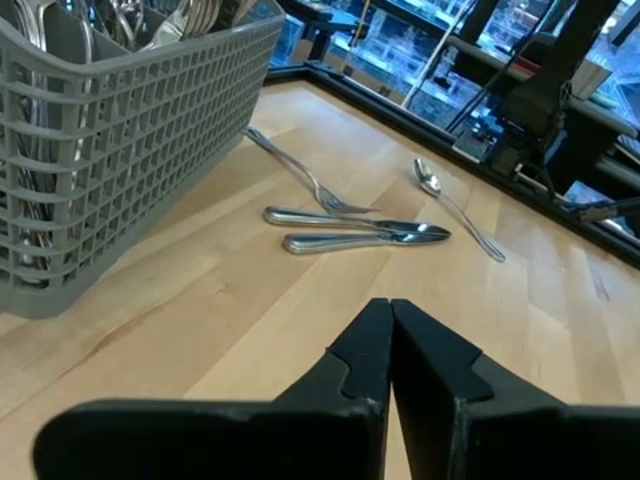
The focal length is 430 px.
> So how far away from us is the spoon at pixel <454, 206> in this picture? In mm, please. Reply in plain English.
Around 545 mm.
> So how far away from us is point <46, 348> in this picture? In mm, please. Reply in plain English.
Around 209 mm.
> So how far away from us is point <576, 79> in this picture? In mm, please. Reply in plain English.
Around 935 mm.
> So how far away from us is point <63, 239> in this picture? In mm, please. Reply in plain English.
Around 195 mm.
> So how far away from us is point <332, 327> in this picture? In mm, please. Reply in plain English.
Around 292 mm.
> So how far away from us is point <48, 318> in this picture? In mm, please. Reply in plain English.
Around 220 mm.
